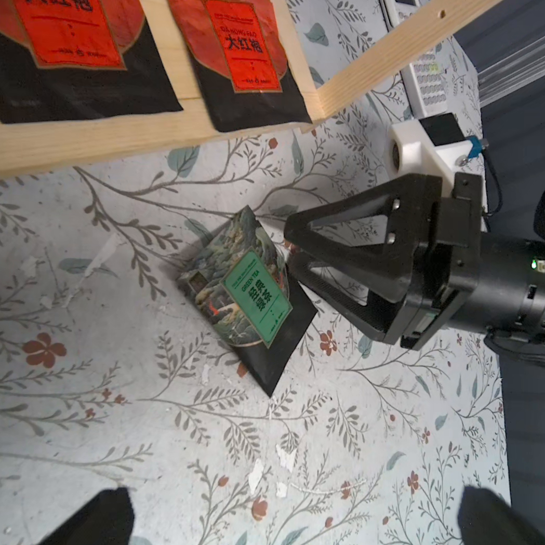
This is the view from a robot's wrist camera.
Input: teleop here, will the green tea bag @ x=249, y=298 fit between the pads at 50 millimeters open? Reply YES or NO.
Output: NO
Input: Out of the red-label tea bags @ x=68, y=34 and the green tea bag @ x=249, y=298, which one is the farther away?
Output: the green tea bag
Input: Please compute the straight-line distance between the green tea bag @ x=249, y=298 and the red-label tea bags @ x=68, y=34.
Output: 139 millimeters
